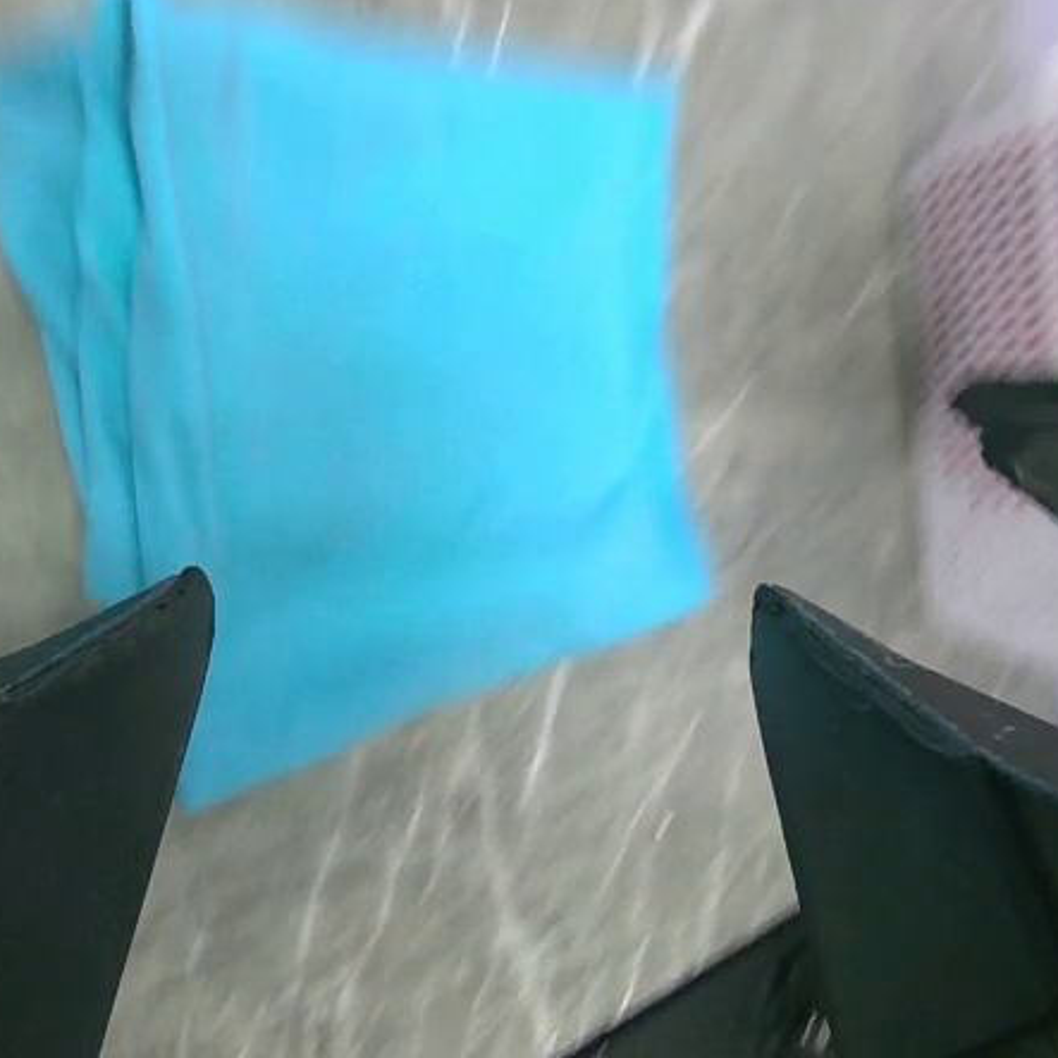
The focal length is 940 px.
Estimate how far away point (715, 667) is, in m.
0.43
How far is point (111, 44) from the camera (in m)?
0.26
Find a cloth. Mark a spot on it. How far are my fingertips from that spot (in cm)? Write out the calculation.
Where the fingertips would meet: pixel (477, 602), depth ~ 14.9 cm
Cloth: pixel (340, 271), depth ~ 29.1 cm
Forward = object depth - fingertip depth = 29.1 - 14.9 = 14.2 cm
Right of the fingertips ~ -4.8 cm
Down from the fingertips ~ -8.6 cm
Straight-line distance = sqrt(forward**2 + right**2 + down**2) = sqrt(14.2**2 + (-4.8)**2 + (-8.6)**2) = 17.3 cm
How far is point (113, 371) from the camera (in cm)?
25.0
